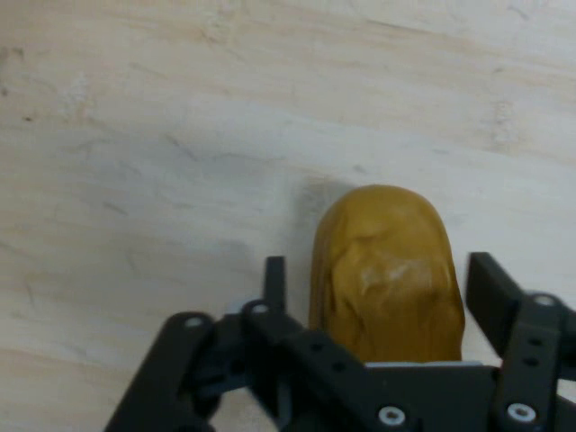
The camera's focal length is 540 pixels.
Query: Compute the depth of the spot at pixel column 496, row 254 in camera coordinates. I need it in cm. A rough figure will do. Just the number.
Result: 23
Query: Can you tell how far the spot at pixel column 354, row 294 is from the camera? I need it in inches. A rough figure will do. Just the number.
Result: 7
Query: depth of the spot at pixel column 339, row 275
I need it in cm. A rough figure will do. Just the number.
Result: 17
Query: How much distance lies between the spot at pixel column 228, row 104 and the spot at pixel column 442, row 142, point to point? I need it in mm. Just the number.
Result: 94
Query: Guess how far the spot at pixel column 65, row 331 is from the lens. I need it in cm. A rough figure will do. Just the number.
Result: 22
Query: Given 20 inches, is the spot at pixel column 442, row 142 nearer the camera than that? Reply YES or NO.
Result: YES
